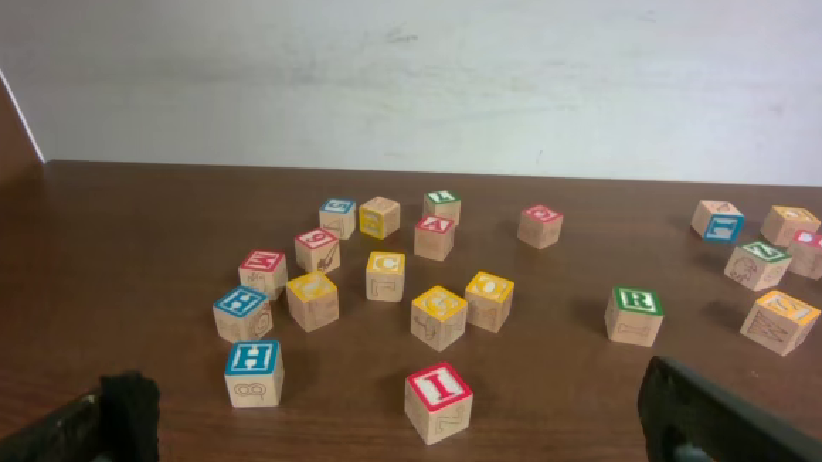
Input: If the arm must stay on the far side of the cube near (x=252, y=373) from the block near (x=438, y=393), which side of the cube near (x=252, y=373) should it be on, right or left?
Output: Left.
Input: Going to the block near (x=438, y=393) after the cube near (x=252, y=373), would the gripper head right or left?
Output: Right.
